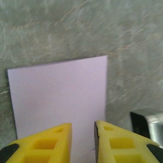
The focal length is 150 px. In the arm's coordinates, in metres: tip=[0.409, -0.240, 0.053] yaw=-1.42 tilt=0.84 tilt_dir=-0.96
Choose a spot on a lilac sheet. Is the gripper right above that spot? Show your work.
Lilac sheet: at (57, 93)
Going straight down, the gripper lands at: (51, 113)
Offset right in the picture ≈ 0.007 m
Offset up in the picture ≈ 0.016 m
Picture right, in the arm's axes = (cos(yaw), sin(yaw)) = (cos(-1.42), sin(-1.42)) = (0.150, -0.989)
Picture up, in the arm's axes = (-sin(yaw), cos(yaw)) = (0.989, 0.150)
Move = offset right × picture right + offset up × picture up = 0.007 × (0.150, -0.989) + 0.016 × (0.989, 0.150) = (0.017, -0.005) m
Goal = tip + move = (0.409, -0.240) + (0.017, -0.005) = (0.426, -0.245) m
Distance to move = √(0.017² + (-0.005)²) = 0.018 m
Lined up (within 0.02 m)? 0.018 < 0.02, so yes
